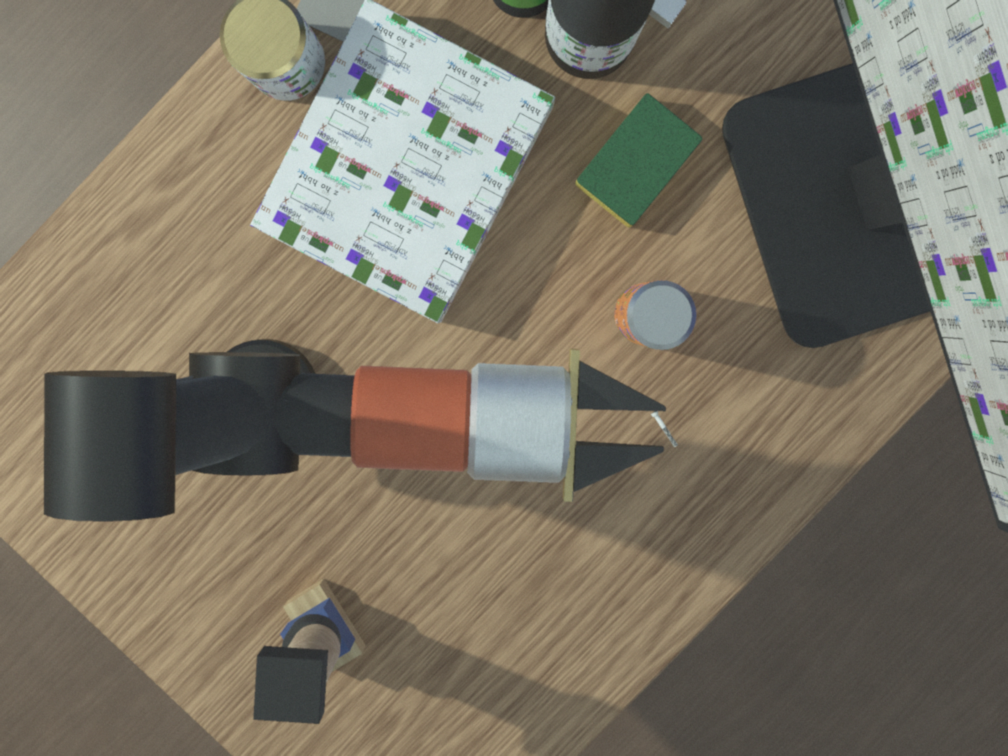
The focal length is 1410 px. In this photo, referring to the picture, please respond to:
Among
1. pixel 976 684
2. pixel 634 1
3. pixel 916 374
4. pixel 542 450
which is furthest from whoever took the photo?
pixel 976 684

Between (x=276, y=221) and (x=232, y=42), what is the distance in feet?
0.482

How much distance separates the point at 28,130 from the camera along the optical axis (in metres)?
1.879

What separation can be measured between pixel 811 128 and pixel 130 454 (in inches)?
27.27

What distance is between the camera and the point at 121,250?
120.6 cm

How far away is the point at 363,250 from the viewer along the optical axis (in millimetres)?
1143

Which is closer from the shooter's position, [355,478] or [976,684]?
[355,478]

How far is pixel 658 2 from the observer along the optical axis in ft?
3.846

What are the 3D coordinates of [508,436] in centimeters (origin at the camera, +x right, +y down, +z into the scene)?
(0.3, 3.6, 87.8)

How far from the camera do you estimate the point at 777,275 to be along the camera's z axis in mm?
1196

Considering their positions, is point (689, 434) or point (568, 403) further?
point (689, 434)

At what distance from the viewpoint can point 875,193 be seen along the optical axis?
1.133 meters

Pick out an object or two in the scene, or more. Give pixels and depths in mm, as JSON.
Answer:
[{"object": "sponge", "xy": [638, 160], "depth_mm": 1166}, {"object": "can", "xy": [272, 47], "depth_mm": 1076}]

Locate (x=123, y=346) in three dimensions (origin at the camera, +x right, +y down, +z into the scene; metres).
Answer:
(-0.326, -0.027, 1.210)

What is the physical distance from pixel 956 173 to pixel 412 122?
439 millimetres

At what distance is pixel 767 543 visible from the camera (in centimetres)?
121.8

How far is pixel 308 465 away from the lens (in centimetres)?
121.5

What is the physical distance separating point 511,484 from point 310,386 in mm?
359
